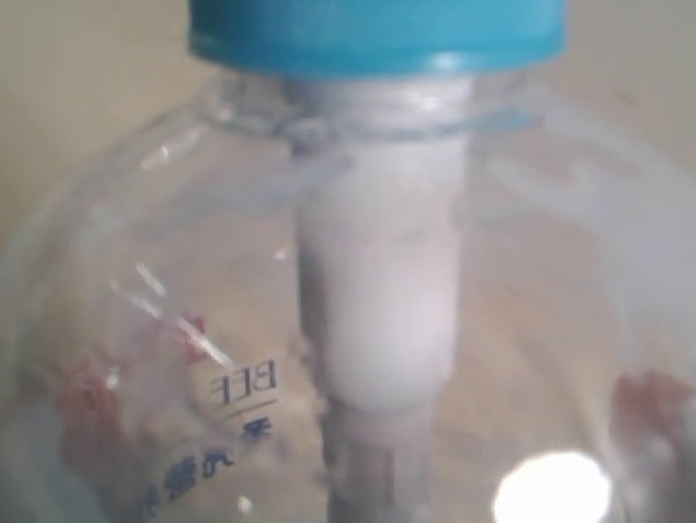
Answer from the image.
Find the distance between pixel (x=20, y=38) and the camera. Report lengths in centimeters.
51.7
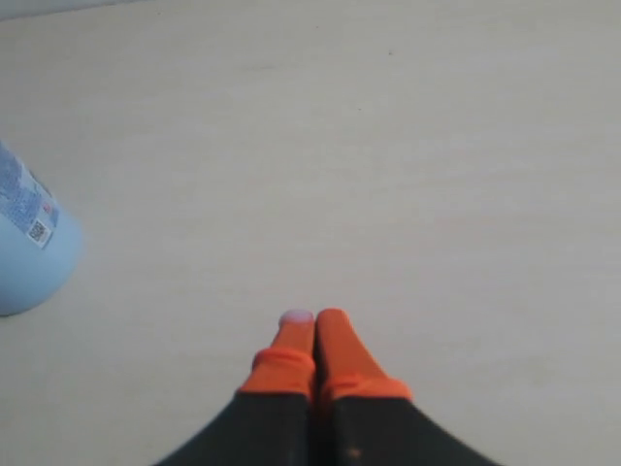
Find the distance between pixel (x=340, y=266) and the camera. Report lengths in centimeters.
32.2
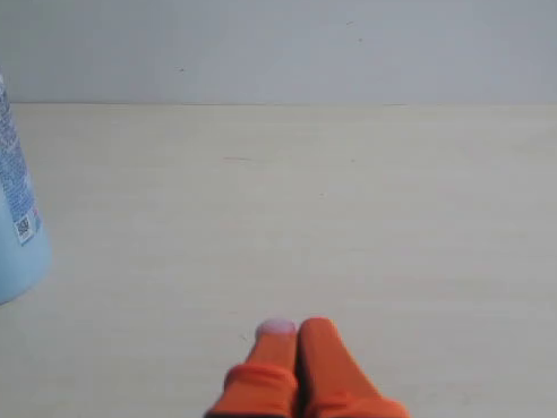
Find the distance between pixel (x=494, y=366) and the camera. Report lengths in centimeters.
35.0
